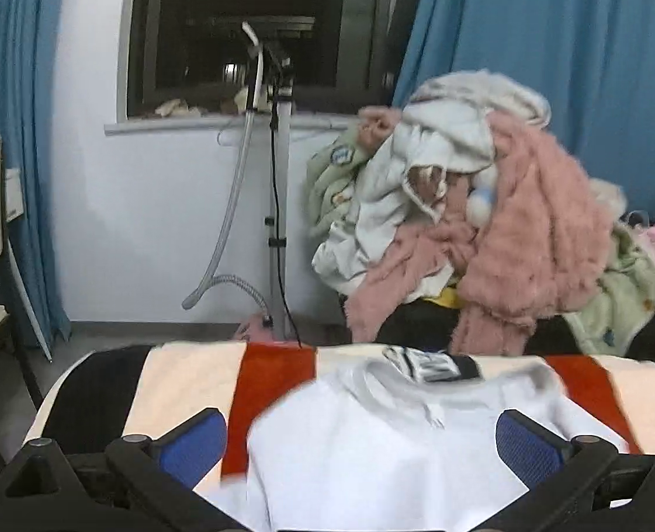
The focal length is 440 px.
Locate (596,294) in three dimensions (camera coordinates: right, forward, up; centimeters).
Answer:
(74.5, 104.3, -6.5)

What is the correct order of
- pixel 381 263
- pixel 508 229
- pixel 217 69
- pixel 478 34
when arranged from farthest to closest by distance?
pixel 217 69 > pixel 478 34 > pixel 381 263 > pixel 508 229

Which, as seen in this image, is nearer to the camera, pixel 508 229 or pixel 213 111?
pixel 508 229

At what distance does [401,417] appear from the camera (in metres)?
0.424

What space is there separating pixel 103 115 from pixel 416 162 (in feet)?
3.656

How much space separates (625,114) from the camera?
1378mm

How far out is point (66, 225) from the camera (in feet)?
4.778

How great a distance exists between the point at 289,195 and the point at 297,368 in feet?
3.214

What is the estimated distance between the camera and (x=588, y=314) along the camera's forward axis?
3.444 ft

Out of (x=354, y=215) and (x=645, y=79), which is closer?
(x=354, y=215)

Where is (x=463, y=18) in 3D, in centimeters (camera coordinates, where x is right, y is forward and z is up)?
(43.1, 124.0, 84.5)

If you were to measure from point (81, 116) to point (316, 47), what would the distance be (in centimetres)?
88.6

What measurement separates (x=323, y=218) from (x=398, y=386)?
89.1 centimetres

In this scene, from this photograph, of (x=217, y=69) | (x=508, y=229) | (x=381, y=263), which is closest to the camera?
(x=508, y=229)

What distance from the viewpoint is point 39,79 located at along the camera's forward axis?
119.2 cm

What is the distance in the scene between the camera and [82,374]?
1.348 ft

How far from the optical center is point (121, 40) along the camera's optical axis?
126.5cm

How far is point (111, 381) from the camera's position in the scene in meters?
0.413

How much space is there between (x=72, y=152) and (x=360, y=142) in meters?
1.057

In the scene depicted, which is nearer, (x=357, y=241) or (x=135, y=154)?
(x=357, y=241)

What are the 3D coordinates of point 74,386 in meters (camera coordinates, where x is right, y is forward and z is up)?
(-0.271, 0.392, -0.120)

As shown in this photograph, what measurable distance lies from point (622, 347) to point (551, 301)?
0.920ft

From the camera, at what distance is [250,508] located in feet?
0.955
